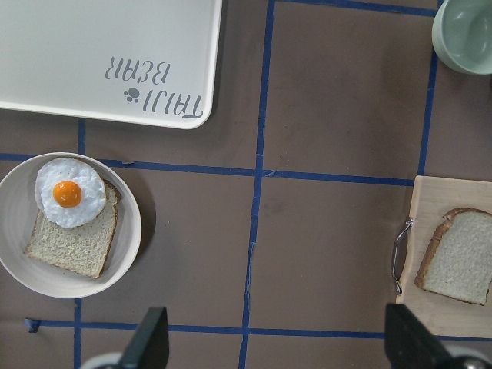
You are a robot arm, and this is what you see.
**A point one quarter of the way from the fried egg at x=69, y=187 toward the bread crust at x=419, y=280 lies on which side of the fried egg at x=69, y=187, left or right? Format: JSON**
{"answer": "right"}

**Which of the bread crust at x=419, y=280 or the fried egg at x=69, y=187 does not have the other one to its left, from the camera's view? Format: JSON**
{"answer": "the fried egg"}

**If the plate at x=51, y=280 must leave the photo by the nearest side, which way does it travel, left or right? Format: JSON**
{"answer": "left"}

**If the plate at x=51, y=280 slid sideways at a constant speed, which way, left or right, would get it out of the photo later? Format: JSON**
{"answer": "right"}

